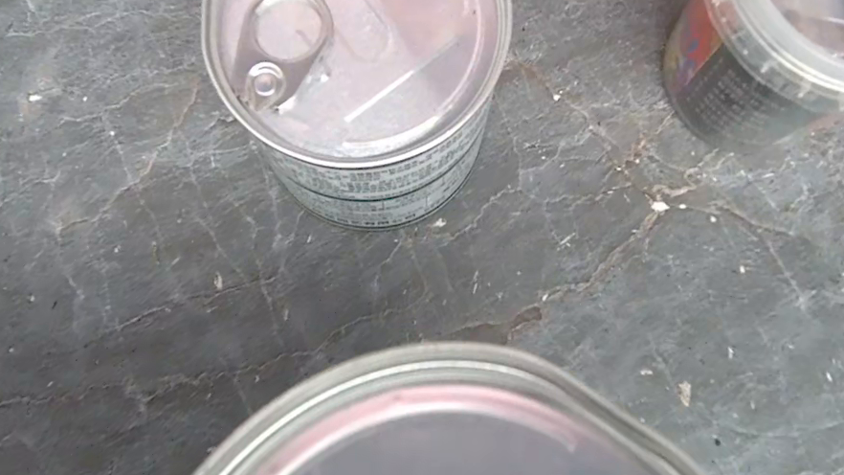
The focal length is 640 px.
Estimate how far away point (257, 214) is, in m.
0.205
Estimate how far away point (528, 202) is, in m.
0.209
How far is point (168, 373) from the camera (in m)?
0.191
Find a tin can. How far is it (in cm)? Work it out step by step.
Location: (357, 42)
Edge pixels: (203, 0), (494, 87)
Apparent span = sqrt((494 - 203)**2 + (87 - 0)**2) = 304 px
Real span ~ 7.3 cm
Depth = focal length * real span / apparent span = 640 * 7.3 / 304 = 15.4 cm
